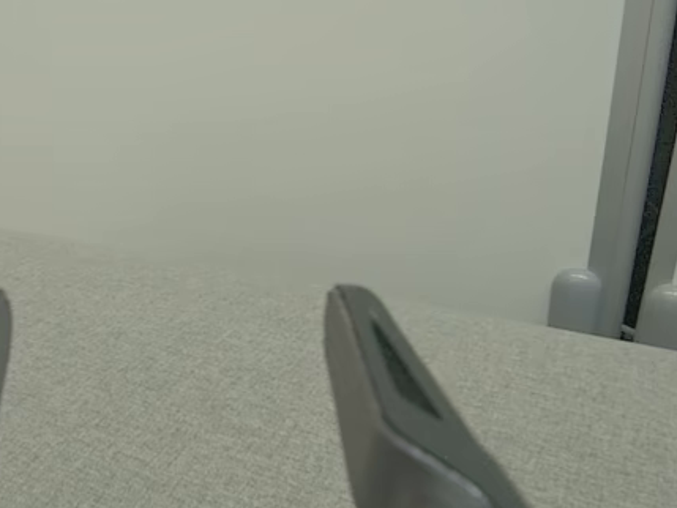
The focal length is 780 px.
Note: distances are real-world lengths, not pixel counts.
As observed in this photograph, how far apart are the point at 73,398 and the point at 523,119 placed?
47.5 centimetres

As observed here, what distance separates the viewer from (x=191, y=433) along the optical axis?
0.31 m

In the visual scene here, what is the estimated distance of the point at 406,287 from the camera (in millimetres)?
784

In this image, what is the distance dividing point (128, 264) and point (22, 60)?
480 millimetres

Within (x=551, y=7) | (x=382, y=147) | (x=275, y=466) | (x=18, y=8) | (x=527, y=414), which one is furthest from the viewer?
(x=18, y=8)

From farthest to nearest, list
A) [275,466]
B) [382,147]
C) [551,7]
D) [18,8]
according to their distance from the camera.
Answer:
[18,8] → [382,147] → [551,7] → [275,466]

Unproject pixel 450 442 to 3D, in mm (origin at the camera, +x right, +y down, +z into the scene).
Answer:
(11, 19, 85)

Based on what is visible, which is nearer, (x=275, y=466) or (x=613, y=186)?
(x=275, y=466)

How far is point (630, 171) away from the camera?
677 mm

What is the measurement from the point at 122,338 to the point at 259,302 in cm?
8.4

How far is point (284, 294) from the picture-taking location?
0.45 metres

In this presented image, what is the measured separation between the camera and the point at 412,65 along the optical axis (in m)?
0.69

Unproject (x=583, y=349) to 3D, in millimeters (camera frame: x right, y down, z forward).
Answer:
(110, 44, 397)

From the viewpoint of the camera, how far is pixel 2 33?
0.83 meters

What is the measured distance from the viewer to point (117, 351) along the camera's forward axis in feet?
1.21

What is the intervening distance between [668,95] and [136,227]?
0.54 m

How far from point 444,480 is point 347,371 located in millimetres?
22

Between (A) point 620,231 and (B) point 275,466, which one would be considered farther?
(A) point 620,231

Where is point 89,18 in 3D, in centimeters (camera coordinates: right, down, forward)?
(-26.0, -25.1, 78.5)

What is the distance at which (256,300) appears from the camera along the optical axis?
435 millimetres

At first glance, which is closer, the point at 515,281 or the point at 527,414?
the point at 527,414

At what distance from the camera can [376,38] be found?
694 mm

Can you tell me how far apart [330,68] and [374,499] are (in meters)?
0.66
